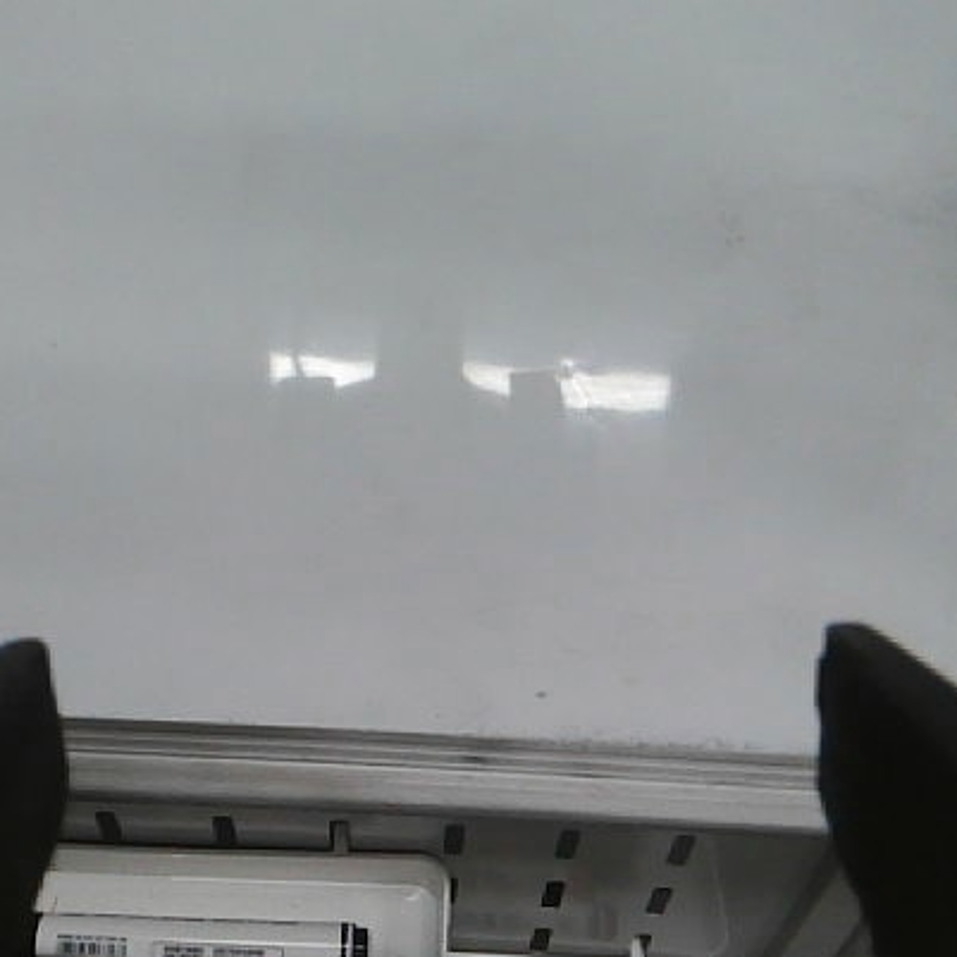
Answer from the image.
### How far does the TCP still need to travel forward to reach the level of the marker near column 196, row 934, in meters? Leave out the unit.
0.217

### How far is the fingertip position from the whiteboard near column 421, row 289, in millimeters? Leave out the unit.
175

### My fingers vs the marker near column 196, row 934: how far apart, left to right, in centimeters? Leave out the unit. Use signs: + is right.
-8.4

